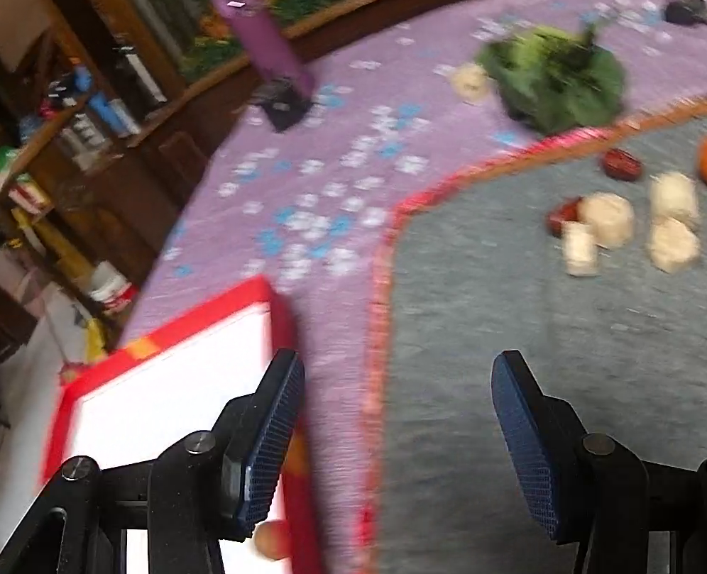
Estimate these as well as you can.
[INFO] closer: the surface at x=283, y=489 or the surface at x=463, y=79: the surface at x=283, y=489
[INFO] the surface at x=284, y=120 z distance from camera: 556 mm
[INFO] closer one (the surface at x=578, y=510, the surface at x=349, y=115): the surface at x=578, y=510
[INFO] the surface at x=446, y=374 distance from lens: 221 mm
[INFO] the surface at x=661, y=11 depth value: 347 mm
